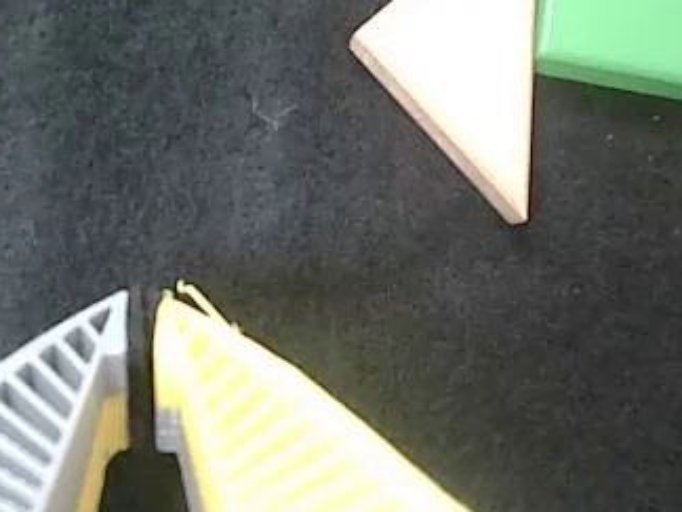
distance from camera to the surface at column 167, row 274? 136 mm.
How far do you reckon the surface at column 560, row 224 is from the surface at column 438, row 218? 18 mm.
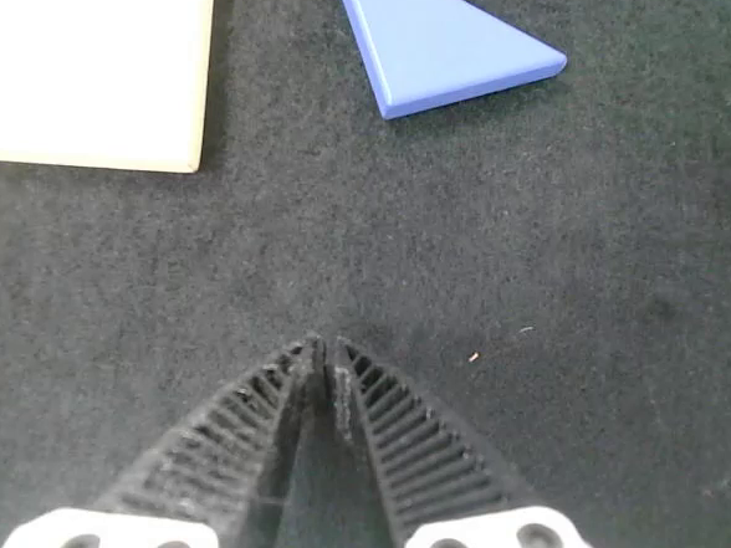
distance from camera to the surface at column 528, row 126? 149 mm.
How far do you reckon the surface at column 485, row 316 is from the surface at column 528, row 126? 51 mm.
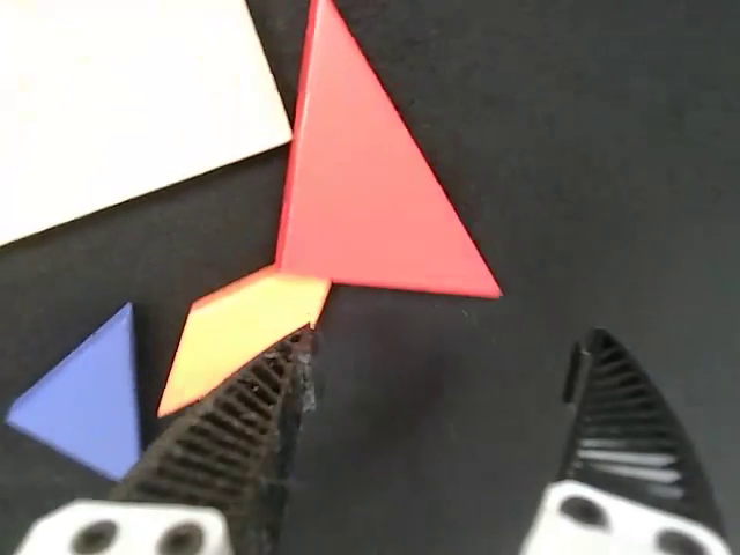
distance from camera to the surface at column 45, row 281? 145 mm.
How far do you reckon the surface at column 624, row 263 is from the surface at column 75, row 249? 171 mm.
